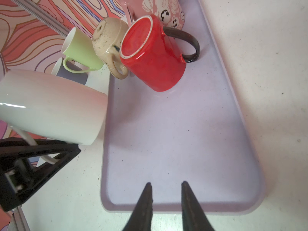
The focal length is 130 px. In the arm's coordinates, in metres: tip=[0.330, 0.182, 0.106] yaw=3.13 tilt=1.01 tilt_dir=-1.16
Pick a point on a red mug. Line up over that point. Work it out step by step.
Red mug: pixel (157, 66)
Spot straight below the gripper: (202, 182)
Error right in the image ≈ -0.031 m
Error up in the image ≈ 0.151 m
Image right, in the arm's axes = (cos(yaw), sin(yaw)) = (cos(3.13), sin(3.13)) = (-1.000, 0.012)
Image up, in the arm's axes = (-sin(yaw), cos(yaw)) = (-0.012, -1.000)
Move = error right * image right + error up * image up = -0.031 * (-1.000, 0.012) + 0.151 * (-0.012, -1.000) = (0.029, -0.151) m
New position = tip + move = (0.330, 0.182) + (0.029, -0.151) = (0.359, 0.031) m
Distance to move = sqrt(0.029^2 + (-0.151)^2) = 0.154 m
Lined up before the move (within 0.02 m)? 0.154 >= 0.02, so no
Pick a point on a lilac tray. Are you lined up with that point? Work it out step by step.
Lilac tray: pixel (177, 140)
Spot straight below the gripper: (202, 182)
Error right in the image ≈ -0.032 m
Error up in the image ≈ 0.056 m
Image right, in the arm's axes = (cos(yaw), sin(yaw)) = (cos(3.13), sin(3.13)) = (-1.000, 0.012)
Image up, in the arm's axes = (-sin(yaw), cos(yaw)) = (-0.012, -1.000)
Move = error right * image right + error up * image up = -0.032 * (-1.000, 0.012) + 0.056 * (-0.012, -1.000) = (0.031, -0.056) m
New position = tip + move = (0.330, 0.182) + (0.031, -0.056) = (0.361, 0.126) m
Distance to move = sqrt(0.031^2 + (-0.056)^2) = 0.064 m
Lined up (within 0.02 m)? 0.064 >= 0.02, so no
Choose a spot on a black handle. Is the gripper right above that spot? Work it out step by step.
Black handle: pixel (191, 41)
Spot straight below the gripper: (202, 182)
Error right in the image ≈ 0.023 m (measured in the arm's xy plane; from this camera angle, the point appears left of the landing spot)
Error up in the image ≈ 0.174 m
Image right, in the arm's axes = (cos(yaw), sin(yaw)) = (cos(3.13), sin(3.13)) = (-1.000, 0.012)
Image up, in the arm's axes = (-sin(yaw), cos(yaw)) = (-0.012, -1.000)
Move = error right * image right + error up * image up = 0.023 * (-1.000, 0.012) + 0.174 * (-0.012, -1.000) = (-0.025, -0.174) m
New position = tip + move = (0.330, 0.182) + (-0.025, -0.174) = (0.305, 0.008) m
Distance to move = sqrt((-0.025)^2 + (-0.174)^2) = 0.176 m
Lined up (within 0.02 m)? 0.176 >= 0.02, so no
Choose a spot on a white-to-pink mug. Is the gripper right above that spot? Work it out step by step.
White-to-pink mug: pixel (47, 106)
Spot straight below the gripper: (202, 182)
Error right in the image ≈ -0.137 m
Error up in the image ≈ 0.083 m
Image right, in the arm's axes = (cos(yaw), sin(yaw)) = (cos(3.13), sin(3.13)) = (-1.000, 0.012)
Image up, in the arm's axes = (-sin(yaw), cos(yaw)) = (-0.012, -1.000)
Move = error right * image right + error up * image up = -0.137 * (-1.000, 0.012) + 0.083 * (-0.012, -1.000) = (0.136, -0.085) m
New position = tip + move = (0.330, 0.182) + (0.136, -0.085) = (0.466, 0.097) m
Distance to move = sqrt(0.136^2 + (-0.085)^2) = 0.160 m
Lined up (within 0.02 m)? 0.160 >= 0.02, so no
